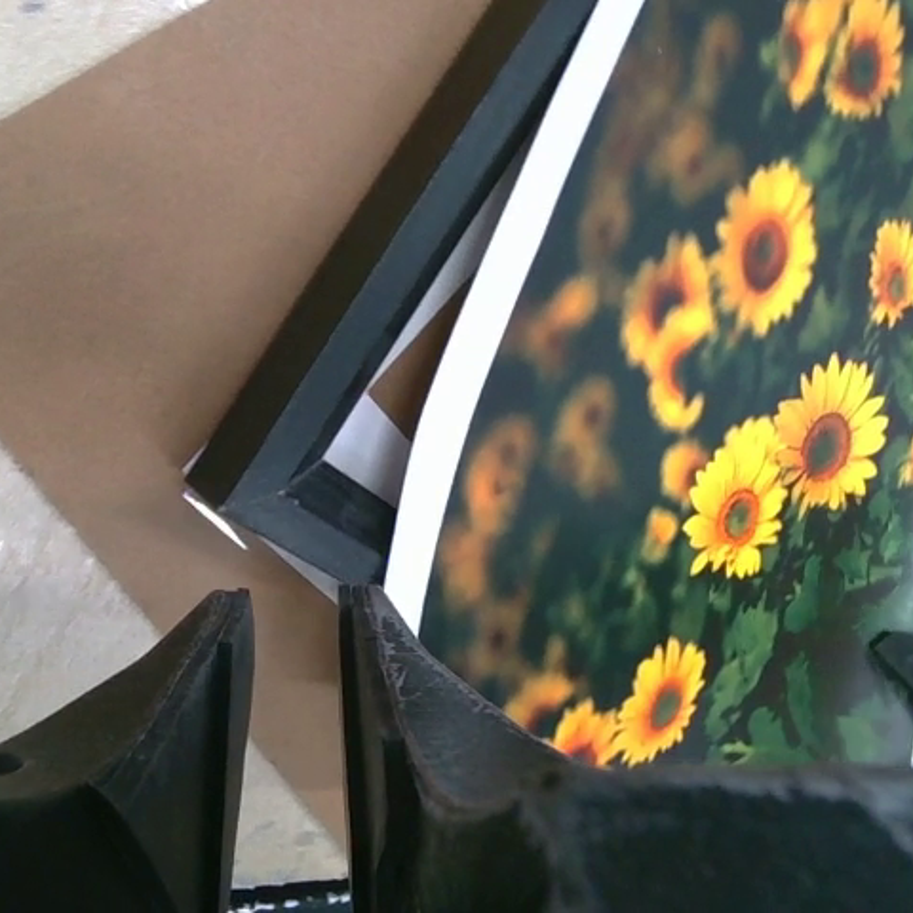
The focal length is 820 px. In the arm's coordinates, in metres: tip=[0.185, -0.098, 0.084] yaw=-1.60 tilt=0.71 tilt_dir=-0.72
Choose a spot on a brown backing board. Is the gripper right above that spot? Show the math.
Brown backing board: at (90, 255)
Where the gripper would land: (188, 499)
Offset right in the picture ~ -0.016 m
Offset up in the picture ~ 0.058 m
Picture right, in the arm's axes = (cos(yaw), sin(yaw)) = (cos(-1.60), sin(-1.60)) = (-0.029, -1.000)
Picture up, in the arm's axes = (-sin(yaw), cos(yaw)) = (1.000, -0.029)
Move = offset right * picture right + offset up * picture up = -0.016 * (-0.029, -1.000) + 0.058 * (1.000, -0.029) = (0.058, 0.014) m
Goal = tip + move = (0.185, -0.098) + (0.058, 0.014) = (0.243, -0.084) m
Distance to move = sqrt(0.058**2 + 0.014**2) = 0.060 m
Lined up (within 0.02 m)? 0.060 >= 0.02, so no
